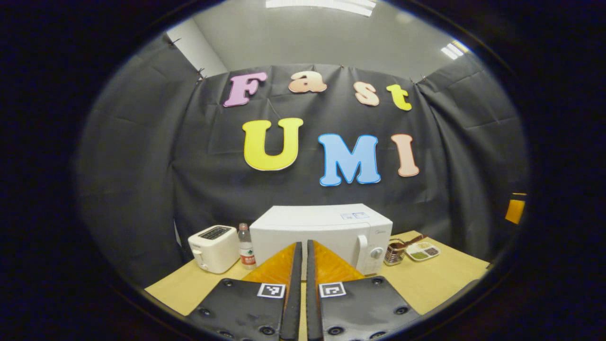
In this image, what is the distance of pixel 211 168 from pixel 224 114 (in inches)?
16.24

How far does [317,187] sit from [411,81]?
1.61 m

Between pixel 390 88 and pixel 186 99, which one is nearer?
pixel 186 99

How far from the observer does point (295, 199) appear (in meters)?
0.79

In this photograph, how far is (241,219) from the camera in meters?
0.76

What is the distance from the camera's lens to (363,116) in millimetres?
876

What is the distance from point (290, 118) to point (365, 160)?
0.52 m

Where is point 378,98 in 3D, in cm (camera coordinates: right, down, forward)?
(57.2, -64.7, 91.3)

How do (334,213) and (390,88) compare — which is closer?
(334,213)

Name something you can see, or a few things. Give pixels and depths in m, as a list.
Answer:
- white box-shaped microwave oven (322, 233): 0.386 m

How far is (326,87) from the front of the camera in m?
0.89

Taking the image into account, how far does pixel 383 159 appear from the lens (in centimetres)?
83.2

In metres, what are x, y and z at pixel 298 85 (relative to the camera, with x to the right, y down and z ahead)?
(-0.038, -0.698, 0.889)

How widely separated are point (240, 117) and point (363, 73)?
107.3cm

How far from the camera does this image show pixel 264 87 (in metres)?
0.89

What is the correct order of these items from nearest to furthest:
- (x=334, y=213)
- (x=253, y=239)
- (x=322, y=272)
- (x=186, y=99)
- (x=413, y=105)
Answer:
(x=322, y=272)
(x=253, y=239)
(x=334, y=213)
(x=186, y=99)
(x=413, y=105)

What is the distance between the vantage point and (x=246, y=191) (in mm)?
777

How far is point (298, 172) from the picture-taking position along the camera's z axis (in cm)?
80.8
